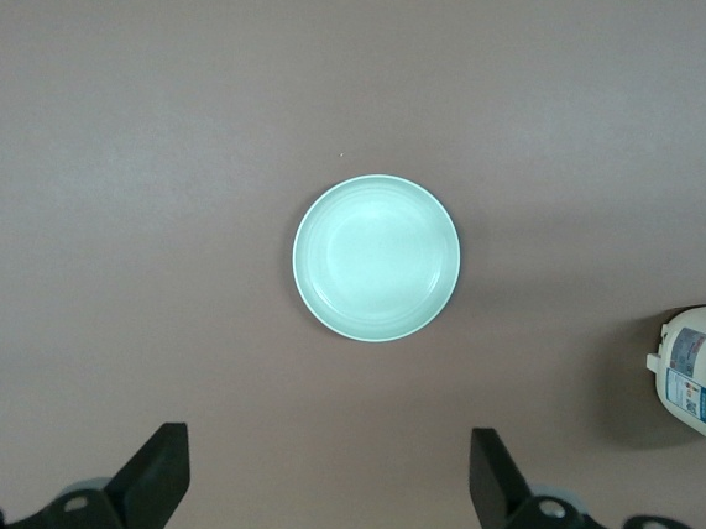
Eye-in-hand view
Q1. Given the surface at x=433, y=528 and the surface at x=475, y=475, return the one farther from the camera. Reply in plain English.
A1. It would be the surface at x=433, y=528.

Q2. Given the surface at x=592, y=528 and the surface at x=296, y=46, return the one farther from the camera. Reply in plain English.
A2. It would be the surface at x=296, y=46.

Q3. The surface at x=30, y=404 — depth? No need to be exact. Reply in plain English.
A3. Roughly 593 millimeters.

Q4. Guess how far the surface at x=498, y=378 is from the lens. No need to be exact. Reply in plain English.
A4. Somewhere near 582 millimeters.

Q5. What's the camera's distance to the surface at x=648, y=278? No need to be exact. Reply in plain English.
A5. Roughly 560 millimeters from the viewpoint.

